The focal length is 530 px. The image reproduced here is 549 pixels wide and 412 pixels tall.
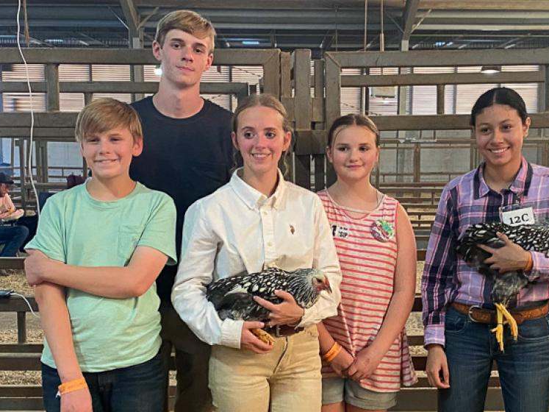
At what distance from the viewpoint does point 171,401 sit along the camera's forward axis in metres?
2.87

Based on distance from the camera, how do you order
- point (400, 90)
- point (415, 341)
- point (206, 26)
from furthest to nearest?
point (400, 90) > point (415, 341) > point (206, 26)

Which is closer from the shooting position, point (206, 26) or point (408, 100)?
point (206, 26)

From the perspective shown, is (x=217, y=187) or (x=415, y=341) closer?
(x=217, y=187)

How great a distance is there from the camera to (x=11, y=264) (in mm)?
2665

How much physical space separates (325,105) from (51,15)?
8.00m

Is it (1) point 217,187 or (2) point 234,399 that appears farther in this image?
(1) point 217,187

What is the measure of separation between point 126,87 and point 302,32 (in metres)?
7.87

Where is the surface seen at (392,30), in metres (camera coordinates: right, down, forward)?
(2.22, -3.31, 9.94)

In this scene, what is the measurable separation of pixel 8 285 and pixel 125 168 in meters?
5.06

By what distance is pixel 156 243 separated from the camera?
1.37 meters

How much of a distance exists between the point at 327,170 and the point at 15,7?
8.25m

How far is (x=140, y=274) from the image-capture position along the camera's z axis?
1336 mm

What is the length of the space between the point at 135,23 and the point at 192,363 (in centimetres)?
693

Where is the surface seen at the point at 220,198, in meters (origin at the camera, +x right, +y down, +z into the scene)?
(-0.14, -0.02, 1.41)

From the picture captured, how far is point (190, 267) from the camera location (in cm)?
137

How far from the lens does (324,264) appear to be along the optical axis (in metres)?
1.40

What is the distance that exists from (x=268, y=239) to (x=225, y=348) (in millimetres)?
293

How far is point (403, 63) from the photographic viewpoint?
186 centimetres

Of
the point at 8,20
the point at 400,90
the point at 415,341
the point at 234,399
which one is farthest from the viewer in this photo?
the point at 400,90

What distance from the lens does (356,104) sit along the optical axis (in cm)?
1215

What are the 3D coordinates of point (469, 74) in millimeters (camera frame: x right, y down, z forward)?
(1164, -782, 3109)

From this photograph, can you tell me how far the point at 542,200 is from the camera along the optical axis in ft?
4.69
